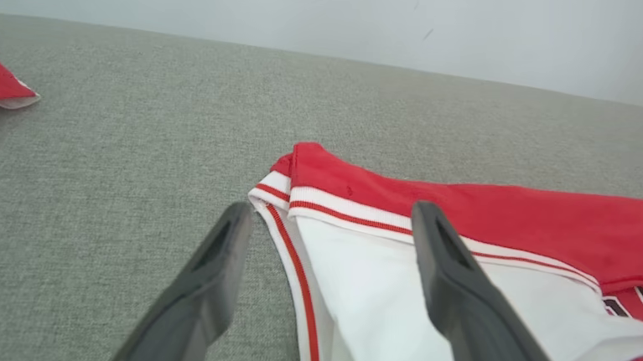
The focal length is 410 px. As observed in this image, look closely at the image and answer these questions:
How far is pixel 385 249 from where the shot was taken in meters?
0.192

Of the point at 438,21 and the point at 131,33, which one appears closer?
the point at 131,33

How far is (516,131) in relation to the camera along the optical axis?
1.175ft

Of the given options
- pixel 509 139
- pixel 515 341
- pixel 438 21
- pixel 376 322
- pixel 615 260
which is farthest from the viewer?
pixel 438 21

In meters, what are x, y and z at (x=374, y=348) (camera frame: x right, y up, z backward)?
(0.019, -0.061, -0.150)

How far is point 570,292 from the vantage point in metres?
0.196

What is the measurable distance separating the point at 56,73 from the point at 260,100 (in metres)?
0.138

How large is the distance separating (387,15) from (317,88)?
29.6 centimetres

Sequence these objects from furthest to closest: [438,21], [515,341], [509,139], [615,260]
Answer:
[438,21] → [509,139] → [615,260] → [515,341]

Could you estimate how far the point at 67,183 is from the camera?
20.0cm

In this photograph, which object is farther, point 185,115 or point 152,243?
point 185,115

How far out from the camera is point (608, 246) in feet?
0.795

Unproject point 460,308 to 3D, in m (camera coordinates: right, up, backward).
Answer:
(0.026, -0.024, -0.076)

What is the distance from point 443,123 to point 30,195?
0.922ft

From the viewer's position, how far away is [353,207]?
0.210 m

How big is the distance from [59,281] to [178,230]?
0.051 meters

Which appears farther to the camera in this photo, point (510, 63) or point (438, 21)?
point (510, 63)

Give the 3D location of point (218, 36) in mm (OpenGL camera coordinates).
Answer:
(-139, 194, -545)

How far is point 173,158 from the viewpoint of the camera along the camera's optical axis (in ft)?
0.748

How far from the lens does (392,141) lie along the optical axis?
0.954 ft

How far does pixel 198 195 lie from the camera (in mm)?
211

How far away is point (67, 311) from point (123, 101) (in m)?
0.148

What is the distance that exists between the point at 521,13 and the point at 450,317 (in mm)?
652
